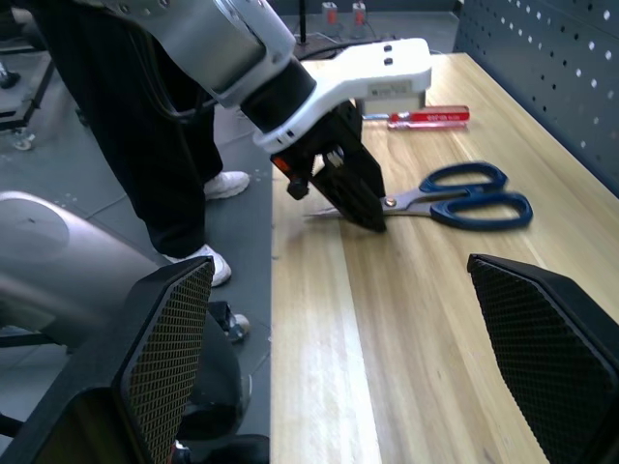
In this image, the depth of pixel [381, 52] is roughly 0.244m.
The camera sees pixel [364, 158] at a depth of 0.283m.
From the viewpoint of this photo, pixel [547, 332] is 0.072m away.
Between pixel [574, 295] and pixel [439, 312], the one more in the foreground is pixel [574, 295].
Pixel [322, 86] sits 0.241m from the camera.
